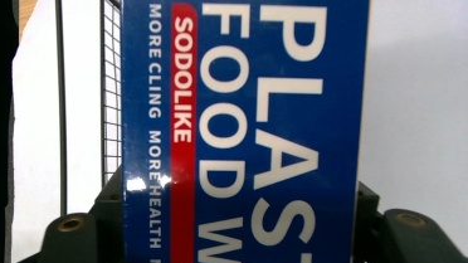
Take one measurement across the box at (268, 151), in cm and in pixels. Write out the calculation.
Physical size ≈ 5.5 cm
Edges: (122, 151), (357, 151)
Size in pixels = 357 - 122 = 235 px
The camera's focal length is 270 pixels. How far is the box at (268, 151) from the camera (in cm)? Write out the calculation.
Distance = focal length × physical size / size in pixels = 270 × 5.5 / 235 = 6.3 cm
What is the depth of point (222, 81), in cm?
6.2
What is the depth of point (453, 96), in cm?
19.4
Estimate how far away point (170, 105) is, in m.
0.063
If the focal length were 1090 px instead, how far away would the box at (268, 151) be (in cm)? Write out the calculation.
Distance = focal length × physical size / size in pixels = 1090 × 5.5 / 235 = 25.5 cm
